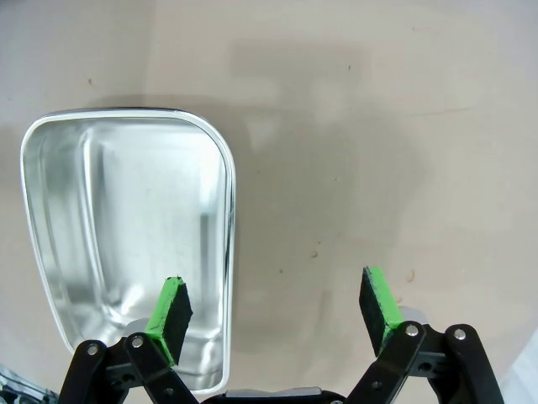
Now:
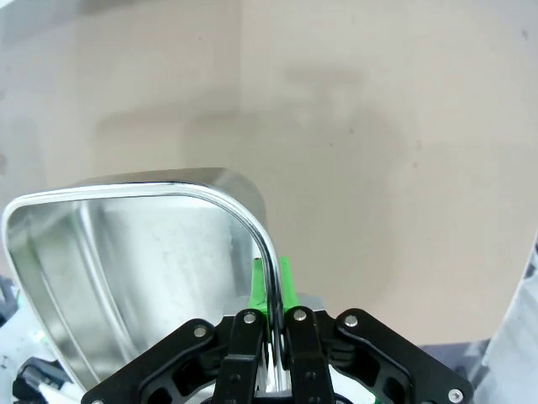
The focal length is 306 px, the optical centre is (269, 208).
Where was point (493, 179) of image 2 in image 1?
[496, 307]
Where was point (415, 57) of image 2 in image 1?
[441, 143]
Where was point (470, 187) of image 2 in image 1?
[466, 318]
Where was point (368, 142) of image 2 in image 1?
[340, 271]
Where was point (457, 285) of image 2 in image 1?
out of view
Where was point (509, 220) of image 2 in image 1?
[500, 344]
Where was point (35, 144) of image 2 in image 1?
out of view
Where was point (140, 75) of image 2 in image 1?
[16, 128]
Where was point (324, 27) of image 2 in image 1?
[297, 73]
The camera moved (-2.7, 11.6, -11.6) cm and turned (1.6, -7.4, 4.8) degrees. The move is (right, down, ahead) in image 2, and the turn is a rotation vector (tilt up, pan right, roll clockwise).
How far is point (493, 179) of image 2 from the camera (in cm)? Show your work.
Same point in image 1: (496, 307)
Lens distortion: too large to triangulate
Depth by eye ~ 30.7 cm
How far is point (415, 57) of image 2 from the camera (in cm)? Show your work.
Same point in image 1: (441, 143)
Lens distortion: too large to triangulate
Depth by eye ~ 27.9 cm
